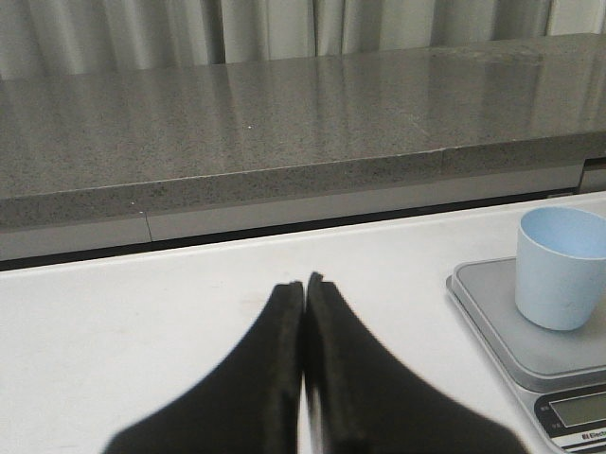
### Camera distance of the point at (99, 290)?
0.517 metres.

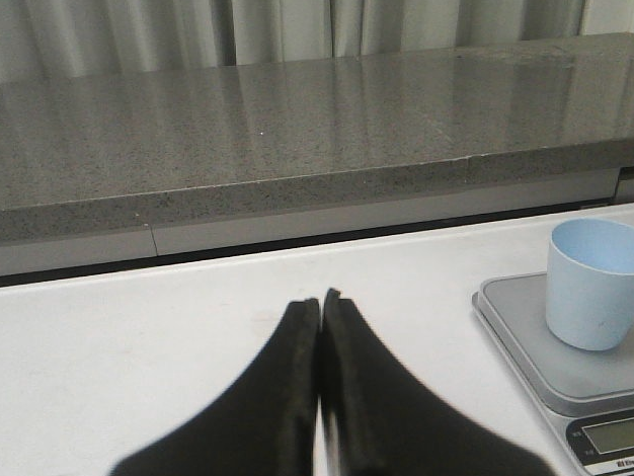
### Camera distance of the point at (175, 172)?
0.578 metres.

